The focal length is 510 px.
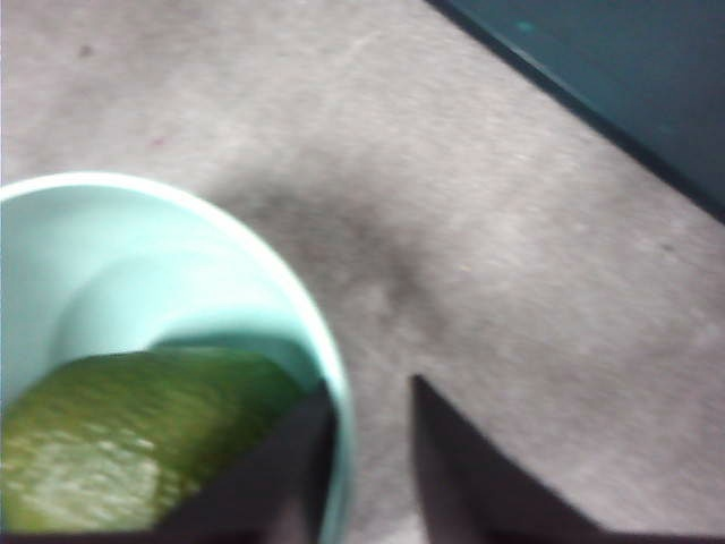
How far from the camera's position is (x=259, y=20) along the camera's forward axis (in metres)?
0.17

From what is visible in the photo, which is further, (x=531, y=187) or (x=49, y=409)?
(x=531, y=187)

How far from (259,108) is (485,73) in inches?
2.84

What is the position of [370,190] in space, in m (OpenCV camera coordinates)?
(0.000, -0.025, 0.159)

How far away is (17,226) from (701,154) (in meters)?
0.18

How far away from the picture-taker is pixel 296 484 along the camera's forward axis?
0.08m

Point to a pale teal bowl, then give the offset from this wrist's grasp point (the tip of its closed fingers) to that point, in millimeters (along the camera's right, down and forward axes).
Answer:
(244, 232), offset (-29, -38, -13)

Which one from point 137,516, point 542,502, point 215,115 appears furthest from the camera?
point 215,115

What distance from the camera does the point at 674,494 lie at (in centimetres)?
14.0

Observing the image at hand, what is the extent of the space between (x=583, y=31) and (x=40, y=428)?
0.17 m

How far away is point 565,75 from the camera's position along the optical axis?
0.478ft

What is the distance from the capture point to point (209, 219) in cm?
11.7

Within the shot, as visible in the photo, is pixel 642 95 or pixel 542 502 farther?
pixel 642 95

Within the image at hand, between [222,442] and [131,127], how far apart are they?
0.383 feet

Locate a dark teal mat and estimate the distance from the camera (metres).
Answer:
[612,68], 0.146 metres

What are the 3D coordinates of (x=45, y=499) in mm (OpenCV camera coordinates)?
(-67, 47, 104)

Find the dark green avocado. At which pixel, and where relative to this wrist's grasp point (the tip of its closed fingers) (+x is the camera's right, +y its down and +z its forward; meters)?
[126, 435], offset (-0.052, 0.005, -0.016)

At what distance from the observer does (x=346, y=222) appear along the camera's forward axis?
0.16 m

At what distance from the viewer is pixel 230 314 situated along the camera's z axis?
154 mm

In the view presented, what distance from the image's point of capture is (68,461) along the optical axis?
10.6 cm
